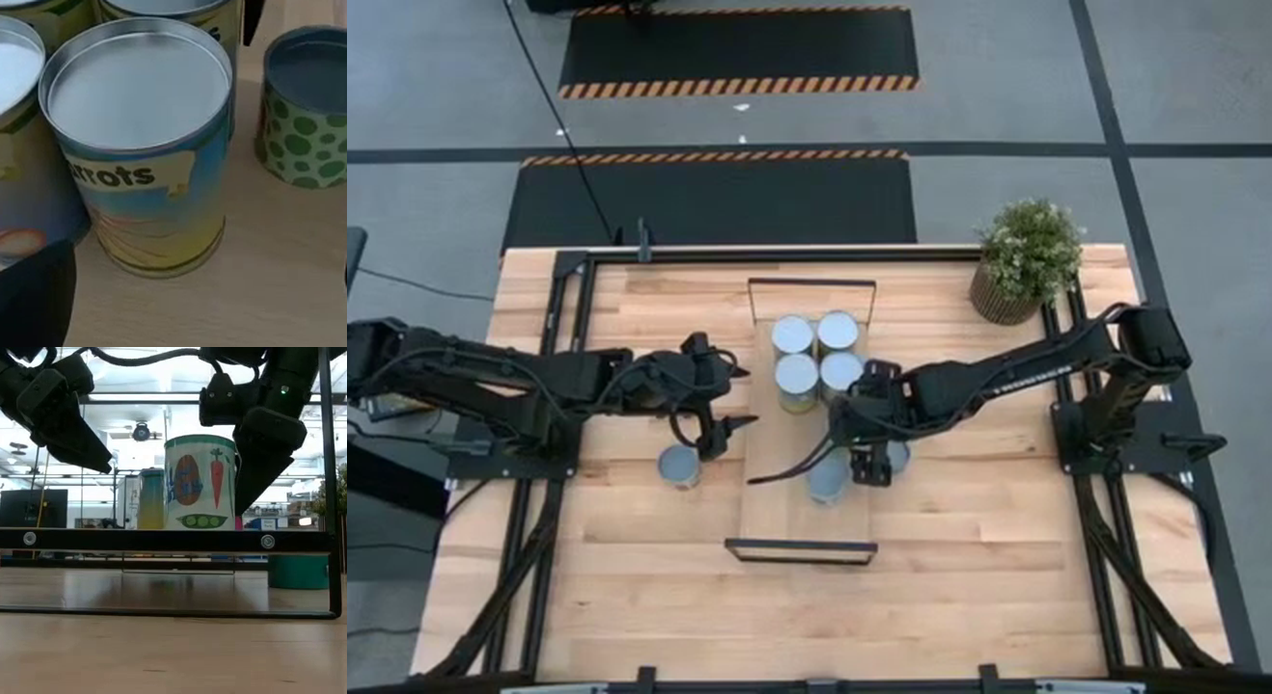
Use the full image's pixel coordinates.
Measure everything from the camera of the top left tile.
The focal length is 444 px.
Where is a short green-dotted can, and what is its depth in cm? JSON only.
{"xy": [328, 107], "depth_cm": 20.8}
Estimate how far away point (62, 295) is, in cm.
9.5
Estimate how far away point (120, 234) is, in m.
0.187
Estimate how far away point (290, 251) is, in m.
0.226
